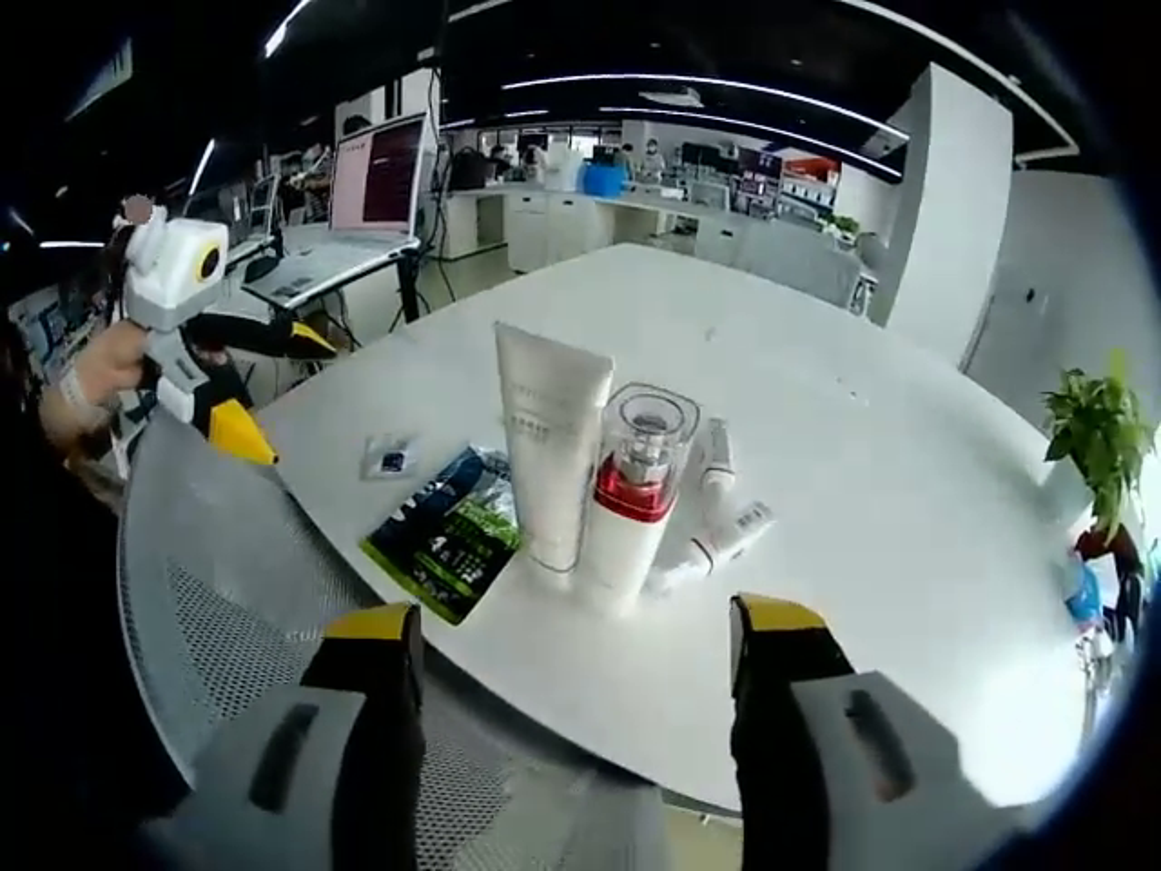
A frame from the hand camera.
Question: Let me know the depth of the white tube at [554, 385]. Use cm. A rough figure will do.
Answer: 16

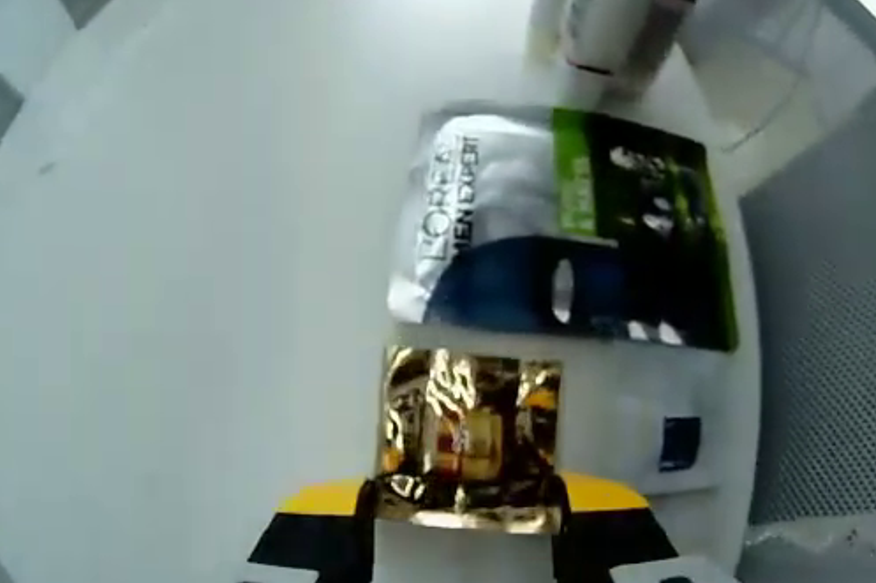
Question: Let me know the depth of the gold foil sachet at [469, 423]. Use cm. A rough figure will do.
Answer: 13

